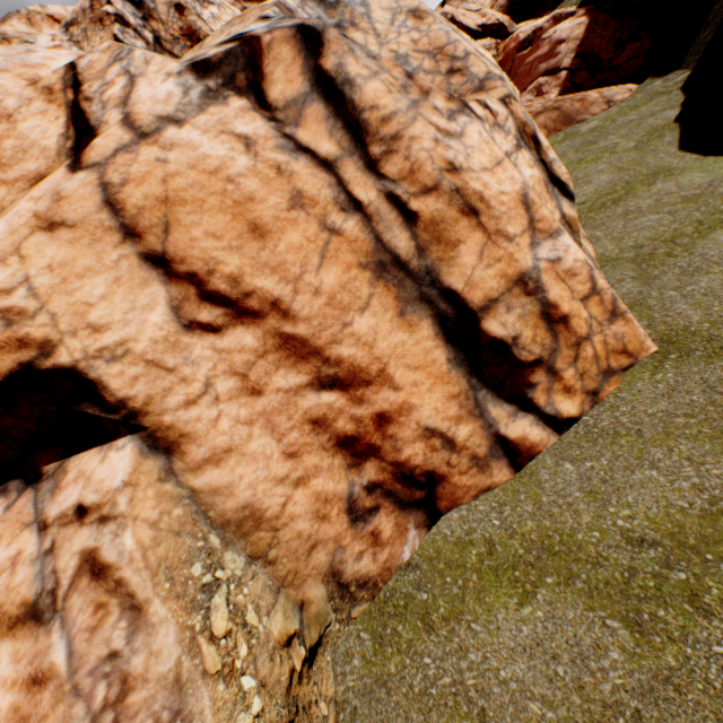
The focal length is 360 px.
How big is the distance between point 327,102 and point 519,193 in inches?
135

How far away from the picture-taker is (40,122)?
5180 mm

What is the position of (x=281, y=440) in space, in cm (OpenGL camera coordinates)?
(-106, -104, -480)

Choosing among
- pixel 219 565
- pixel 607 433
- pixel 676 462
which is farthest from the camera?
pixel 607 433

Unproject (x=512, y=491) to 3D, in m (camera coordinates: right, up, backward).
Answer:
(2.32, -2.01, -5.57)

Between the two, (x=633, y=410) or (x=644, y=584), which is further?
(x=633, y=410)

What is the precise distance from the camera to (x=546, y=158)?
7270 mm

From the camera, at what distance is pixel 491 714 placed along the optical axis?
3.94 meters

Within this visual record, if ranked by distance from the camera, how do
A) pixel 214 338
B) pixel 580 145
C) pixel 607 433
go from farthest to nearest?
pixel 580 145 → pixel 607 433 → pixel 214 338

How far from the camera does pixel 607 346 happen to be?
20.5 ft

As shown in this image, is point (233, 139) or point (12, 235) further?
point (233, 139)

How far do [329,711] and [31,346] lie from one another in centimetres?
542

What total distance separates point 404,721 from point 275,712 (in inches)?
60.3

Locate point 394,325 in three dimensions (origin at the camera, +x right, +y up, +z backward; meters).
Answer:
(0.49, 0.52, -5.30)

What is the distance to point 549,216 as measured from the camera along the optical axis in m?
6.18

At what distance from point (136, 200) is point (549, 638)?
7.28 metres

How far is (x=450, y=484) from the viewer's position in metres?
5.49

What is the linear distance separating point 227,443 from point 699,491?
19.8 feet

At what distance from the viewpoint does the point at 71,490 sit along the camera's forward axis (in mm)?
3871

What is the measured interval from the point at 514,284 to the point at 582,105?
1506cm

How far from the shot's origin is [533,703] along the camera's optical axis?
3.89 meters

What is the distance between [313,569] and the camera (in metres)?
4.87
